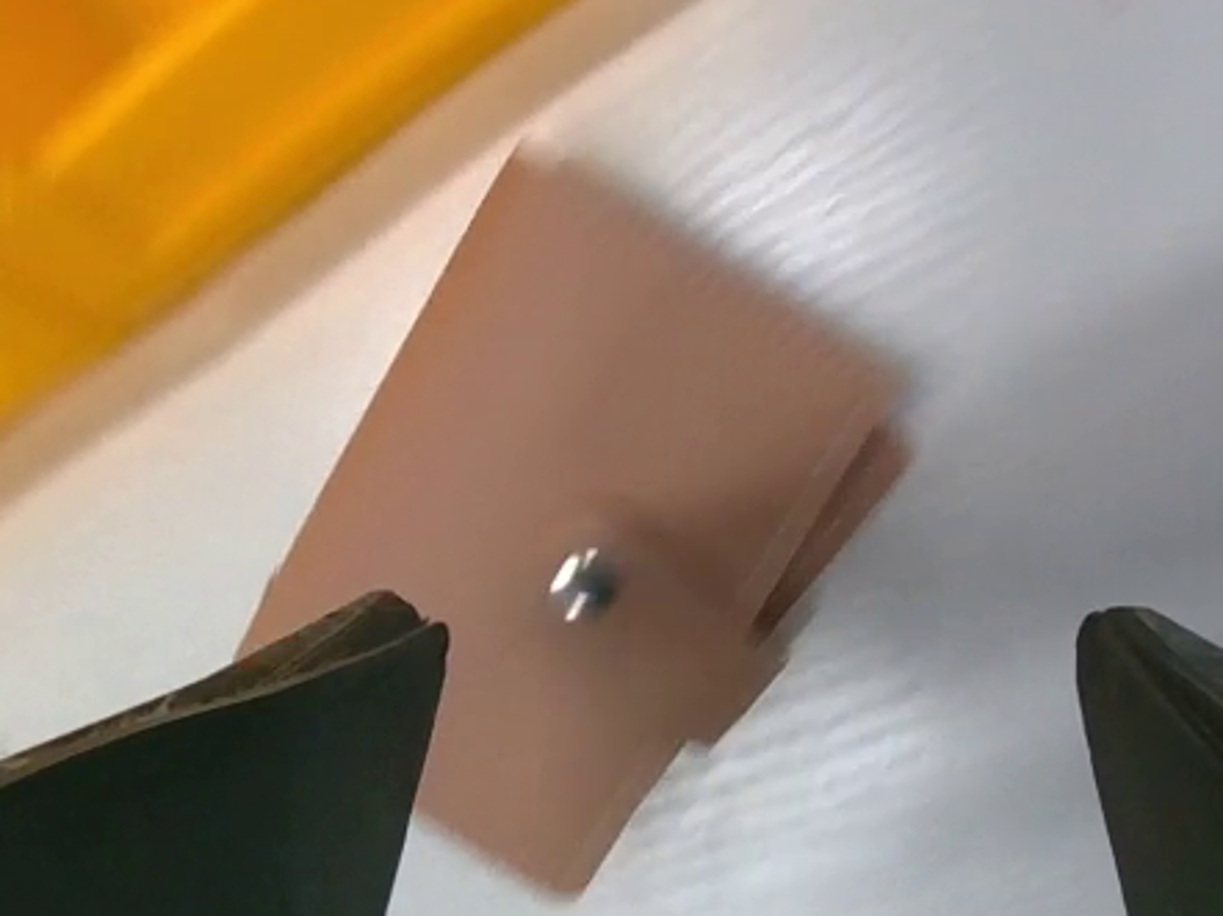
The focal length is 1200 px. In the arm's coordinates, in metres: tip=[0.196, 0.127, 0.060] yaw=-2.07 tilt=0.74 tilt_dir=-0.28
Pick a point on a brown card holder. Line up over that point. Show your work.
Brown card holder: pixel (582, 493)
Going straight down, the gripper lands at: (820, 551)
Error right in the image ≈ -0.039 m
Error up in the image ≈ 0.009 m
Image right, in the arm's axes = (cos(yaw), sin(yaw)) = (cos(-2.07), sin(-2.07)) = (-0.479, -0.878)
Image up, in the arm's axes = (-sin(yaw), cos(yaw)) = (0.878, -0.479)
Move = error right × image right + error up × image up = -0.039 × (-0.479, -0.878) + 0.009 × (0.878, -0.479) = (0.027, 0.030) m
Target = tip + move = (0.196, 0.127) + (0.027, 0.030) = (0.223, 0.157) m
Length of the move = √(0.027² + 0.030²) = 0.040 m
Already lined up (within 0.02 m)? 0.040 ≥ 0.02, so no
